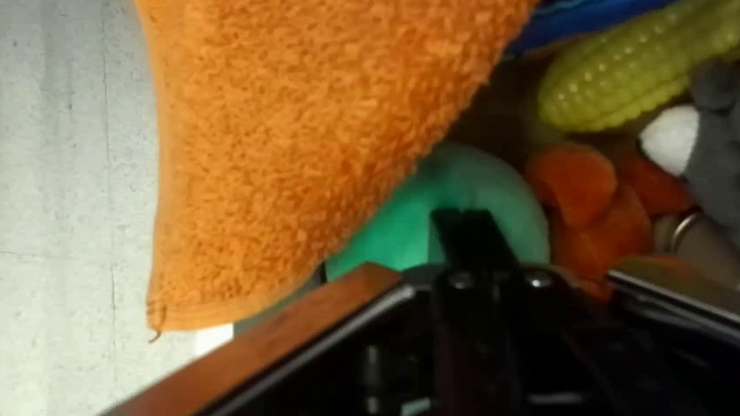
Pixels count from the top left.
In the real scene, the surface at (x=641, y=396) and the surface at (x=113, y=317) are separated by 88 centimetres, point to point.
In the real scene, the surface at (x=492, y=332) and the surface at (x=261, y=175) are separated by 7 centimetres, point to point.
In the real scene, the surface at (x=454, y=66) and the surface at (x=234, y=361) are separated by 7 centimetres, point to point.
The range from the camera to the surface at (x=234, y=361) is 10 centimetres.
